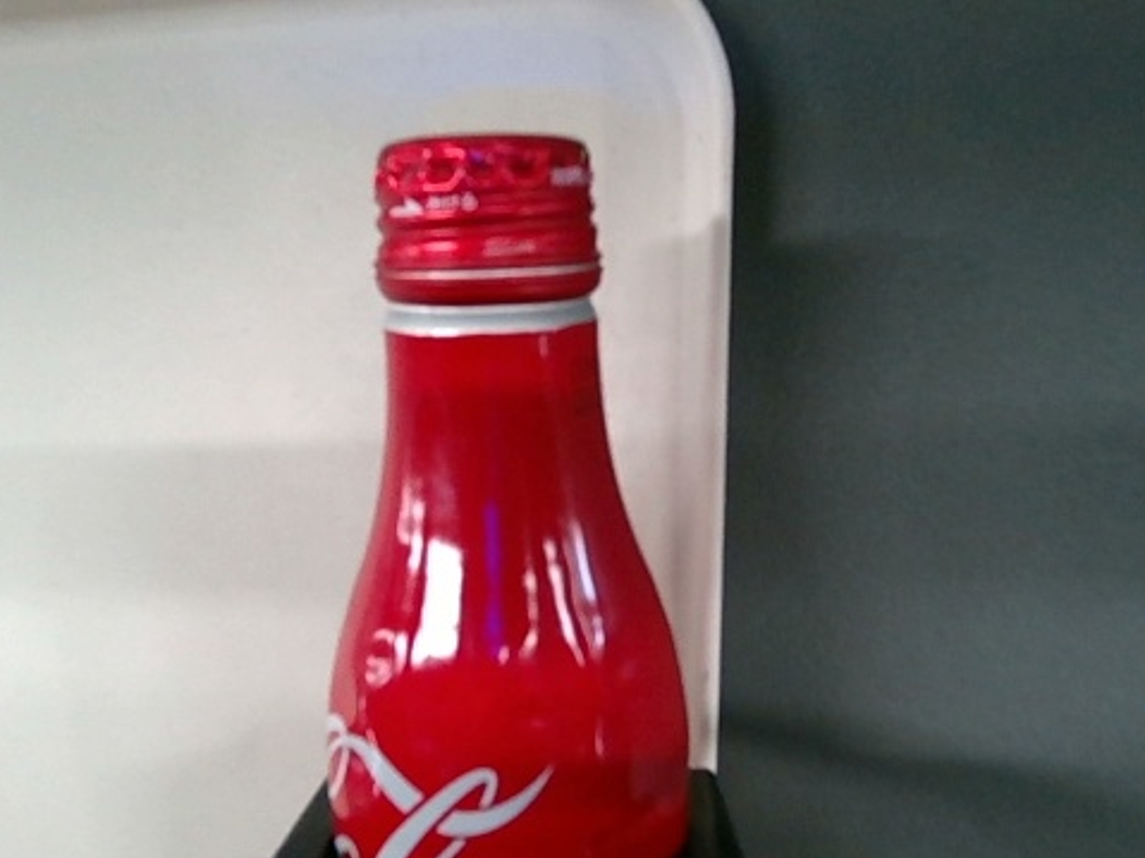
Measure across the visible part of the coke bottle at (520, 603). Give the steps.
Real size ≈ 4.0 cm
Edge pixels: (352, 603), (658, 603)
Size in pixels = 658 − 352 = 306 px
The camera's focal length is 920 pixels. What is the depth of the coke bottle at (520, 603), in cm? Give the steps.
Distance = focal length × real size / size in pixels = 920 × 4.0 / 306 = 12.0 cm
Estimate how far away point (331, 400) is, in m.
0.191
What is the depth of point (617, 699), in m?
0.116
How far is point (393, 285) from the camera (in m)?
0.113
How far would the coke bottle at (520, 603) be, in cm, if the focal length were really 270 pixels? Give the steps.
Distance = focal length × real size / size in pixels = 270 × 4.0 / 306 = 3.5 cm
